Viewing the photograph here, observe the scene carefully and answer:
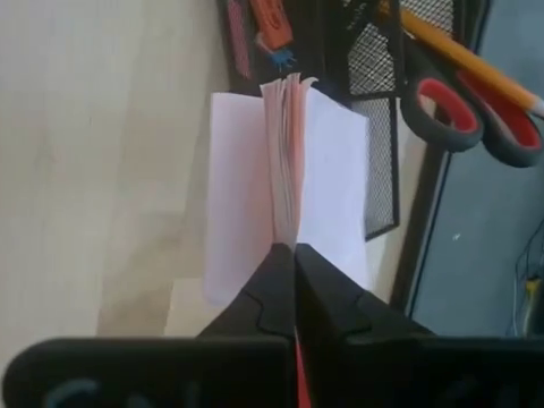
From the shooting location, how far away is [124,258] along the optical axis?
24.0 cm

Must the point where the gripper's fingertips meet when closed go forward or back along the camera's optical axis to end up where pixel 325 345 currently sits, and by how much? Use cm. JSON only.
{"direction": "back", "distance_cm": 4.6}

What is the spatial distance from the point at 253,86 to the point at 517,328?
3129mm

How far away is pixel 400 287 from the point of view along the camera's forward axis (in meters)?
0.409

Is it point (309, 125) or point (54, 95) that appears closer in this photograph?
point (309, 125)

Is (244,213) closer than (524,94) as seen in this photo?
Yes

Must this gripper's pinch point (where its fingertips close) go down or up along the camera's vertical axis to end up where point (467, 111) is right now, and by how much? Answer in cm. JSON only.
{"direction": "up", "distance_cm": 6.5}

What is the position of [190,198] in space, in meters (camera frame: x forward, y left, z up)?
(0.257, 0.058, 0.004)

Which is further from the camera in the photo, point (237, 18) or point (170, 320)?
point (170, 320)

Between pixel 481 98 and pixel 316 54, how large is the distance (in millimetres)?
104

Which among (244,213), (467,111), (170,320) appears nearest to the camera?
(244,213)

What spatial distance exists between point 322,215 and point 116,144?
0.153m

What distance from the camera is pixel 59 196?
0.691 ft

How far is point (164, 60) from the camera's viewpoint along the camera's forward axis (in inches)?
8.99

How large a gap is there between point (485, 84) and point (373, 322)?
194 millimetres

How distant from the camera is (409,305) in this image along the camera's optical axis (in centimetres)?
41.3

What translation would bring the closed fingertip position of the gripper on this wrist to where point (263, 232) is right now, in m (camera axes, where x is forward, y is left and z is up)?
(0.011, 0.006, 0.008)

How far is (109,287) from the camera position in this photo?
0.781 ft

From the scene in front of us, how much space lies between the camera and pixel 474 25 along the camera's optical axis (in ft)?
1.230

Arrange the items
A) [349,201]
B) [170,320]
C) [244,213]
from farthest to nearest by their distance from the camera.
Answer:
[170,320] → [349,201] → [244,213]

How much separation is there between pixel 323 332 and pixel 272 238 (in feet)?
0.184

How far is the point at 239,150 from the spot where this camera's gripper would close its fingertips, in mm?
40

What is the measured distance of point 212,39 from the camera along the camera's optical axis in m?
0.243

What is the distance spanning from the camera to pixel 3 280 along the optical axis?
0.666 feet

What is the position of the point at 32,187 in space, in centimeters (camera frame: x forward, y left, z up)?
(20.2, 13.9, 1.0)

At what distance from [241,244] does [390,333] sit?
2.70 inches

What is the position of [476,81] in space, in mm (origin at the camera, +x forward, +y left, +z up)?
(208, -112, 68)
